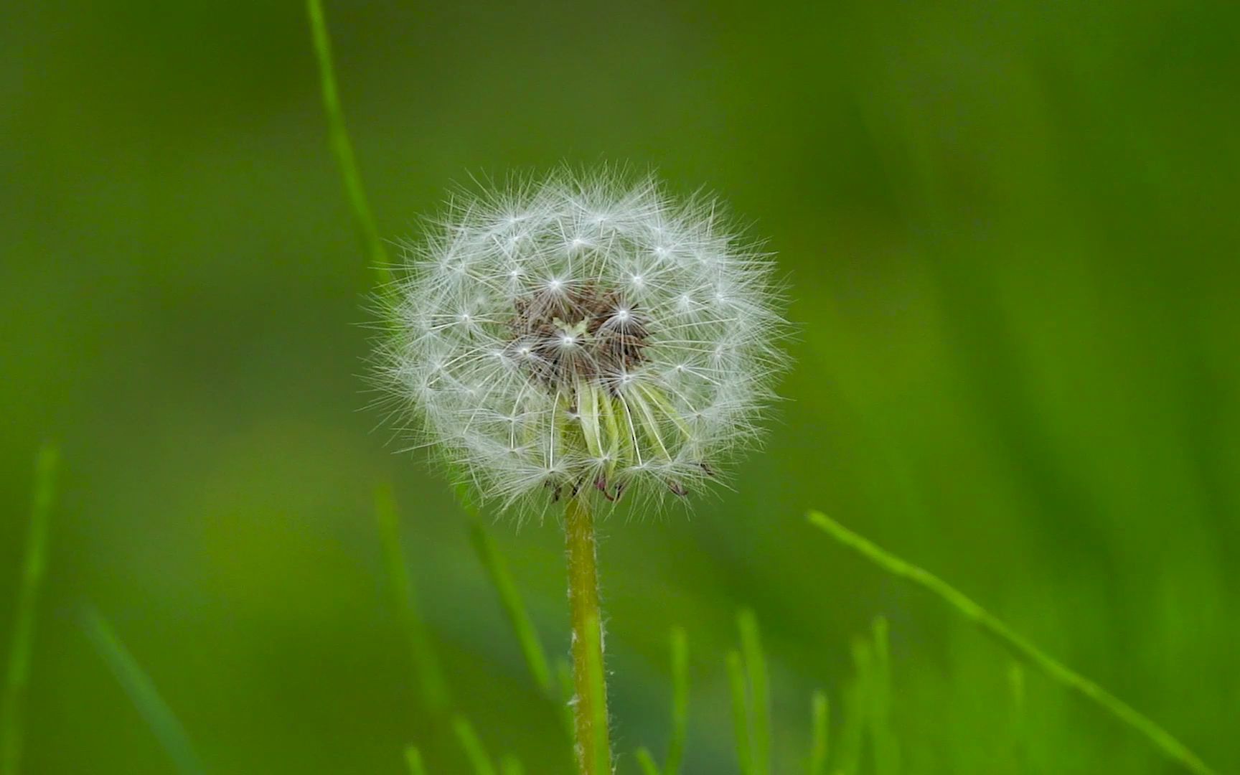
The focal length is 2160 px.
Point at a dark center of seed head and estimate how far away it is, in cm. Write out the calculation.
Location: (578, 335)
Opposite edges: (510, 329), (647, 341)
Span in pixels = sqrt((647 - 510)^2 + (341 - 329)^2) = 138 px
Physical span: about 1.6 cm
Depth = focal length * physical span / span in pixels = 2160 * 1.6 / 138 = 25.0 cm
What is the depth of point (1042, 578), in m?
0.350
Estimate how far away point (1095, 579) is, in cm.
34.5
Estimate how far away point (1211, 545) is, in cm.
33.7
